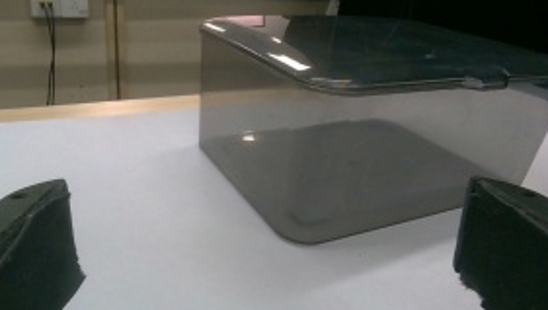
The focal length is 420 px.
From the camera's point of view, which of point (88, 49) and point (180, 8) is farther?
point (180, 8)

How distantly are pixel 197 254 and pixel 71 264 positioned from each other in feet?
0.522

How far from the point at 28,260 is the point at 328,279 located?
7.46 inches

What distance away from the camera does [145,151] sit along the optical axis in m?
0.338

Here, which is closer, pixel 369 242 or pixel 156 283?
pixel 156 283

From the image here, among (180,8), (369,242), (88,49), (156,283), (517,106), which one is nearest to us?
(156,283)

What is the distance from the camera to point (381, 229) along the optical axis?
285 millimetres

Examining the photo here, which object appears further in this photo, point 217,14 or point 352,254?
point 217,14

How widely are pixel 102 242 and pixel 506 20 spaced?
1.481 metres

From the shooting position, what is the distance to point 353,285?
23.3 cm

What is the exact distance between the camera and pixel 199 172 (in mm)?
320

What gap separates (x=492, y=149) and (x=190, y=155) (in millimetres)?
219

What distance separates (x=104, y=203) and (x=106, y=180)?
0.031 meters

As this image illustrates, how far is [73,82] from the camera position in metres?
1.375

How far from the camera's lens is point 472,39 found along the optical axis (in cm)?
35.3

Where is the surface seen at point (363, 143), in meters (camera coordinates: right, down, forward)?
(0.048, -0.006, 0.239)

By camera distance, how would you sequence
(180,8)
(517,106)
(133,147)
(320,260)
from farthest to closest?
(180,8) > (133,147) > (517,106) > (320,260)

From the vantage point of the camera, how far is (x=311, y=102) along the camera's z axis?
0.223 meters

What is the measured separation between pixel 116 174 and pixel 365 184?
6.90 inches

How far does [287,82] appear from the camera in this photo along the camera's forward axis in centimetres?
23.2

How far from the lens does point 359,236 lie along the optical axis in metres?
0.274

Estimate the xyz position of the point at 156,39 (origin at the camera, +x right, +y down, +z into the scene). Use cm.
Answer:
(-42.3, -41.5, 150.1)

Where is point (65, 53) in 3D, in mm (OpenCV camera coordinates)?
(-681, -333, 1322)
